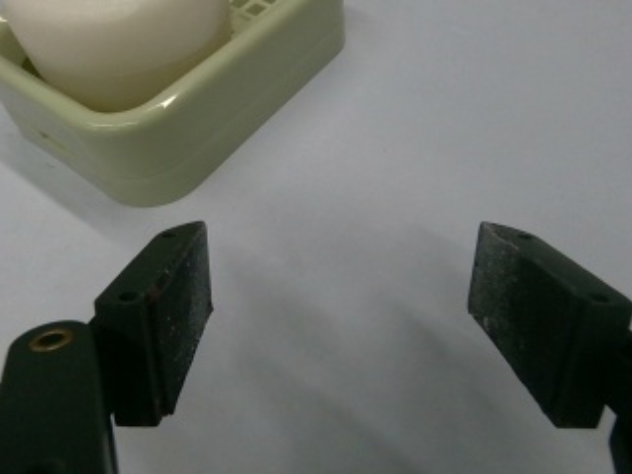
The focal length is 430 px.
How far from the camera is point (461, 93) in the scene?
167mm

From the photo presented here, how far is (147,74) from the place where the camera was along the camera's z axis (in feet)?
0.402

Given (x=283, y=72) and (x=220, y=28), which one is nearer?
(x=220, y=28)

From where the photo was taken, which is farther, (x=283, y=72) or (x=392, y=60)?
(x=392, y=60)

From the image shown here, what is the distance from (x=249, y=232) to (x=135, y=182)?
0.125ft

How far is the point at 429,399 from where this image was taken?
0.358 ft

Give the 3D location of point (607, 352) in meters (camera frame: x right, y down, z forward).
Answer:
(0.046, 0.018, 0.069)

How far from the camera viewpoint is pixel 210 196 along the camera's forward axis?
0.467 feet

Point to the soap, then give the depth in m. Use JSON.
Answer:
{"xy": [119, 34], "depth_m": 0.114}

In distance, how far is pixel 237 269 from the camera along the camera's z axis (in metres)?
0.128

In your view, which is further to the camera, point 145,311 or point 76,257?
point 76,257

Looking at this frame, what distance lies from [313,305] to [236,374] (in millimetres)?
28

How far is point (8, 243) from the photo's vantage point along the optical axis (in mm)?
134

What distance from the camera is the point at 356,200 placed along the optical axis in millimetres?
141

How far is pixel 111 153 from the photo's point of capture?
0.396 ft

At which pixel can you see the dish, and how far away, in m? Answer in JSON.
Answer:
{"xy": [212, 109], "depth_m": 0.132}

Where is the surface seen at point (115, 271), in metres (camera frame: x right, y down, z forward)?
(-0.061, 0.010, 0.128)

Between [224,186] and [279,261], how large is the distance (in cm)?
3.5

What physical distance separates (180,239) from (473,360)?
0.081 m
